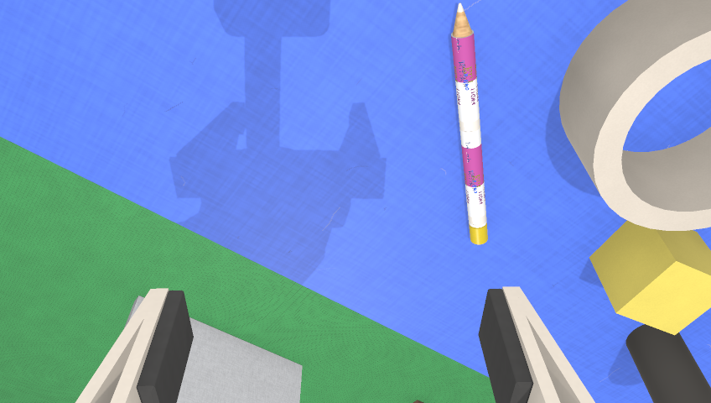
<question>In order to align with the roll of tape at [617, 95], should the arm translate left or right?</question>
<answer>Right.</answer>
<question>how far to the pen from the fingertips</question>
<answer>0.19 metres.</answer>
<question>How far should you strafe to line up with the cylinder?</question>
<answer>Right: 0.20 metres.</answer>
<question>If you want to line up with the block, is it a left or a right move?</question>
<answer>Right.</answer>
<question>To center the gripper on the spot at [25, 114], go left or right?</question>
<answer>Left.</answer>
